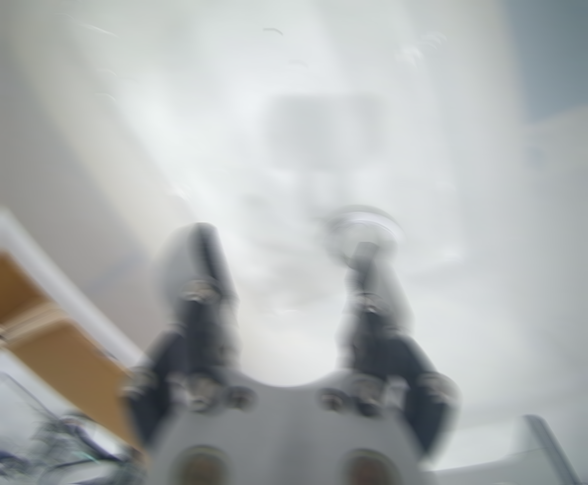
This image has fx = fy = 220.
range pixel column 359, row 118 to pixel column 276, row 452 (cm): 15.1
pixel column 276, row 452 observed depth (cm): 4.9
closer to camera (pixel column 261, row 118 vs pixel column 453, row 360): pixel column 261, row 118
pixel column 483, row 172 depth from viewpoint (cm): 12.8
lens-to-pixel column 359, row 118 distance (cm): 12.6
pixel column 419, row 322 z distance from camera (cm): 18.8
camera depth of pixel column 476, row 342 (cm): 18.9
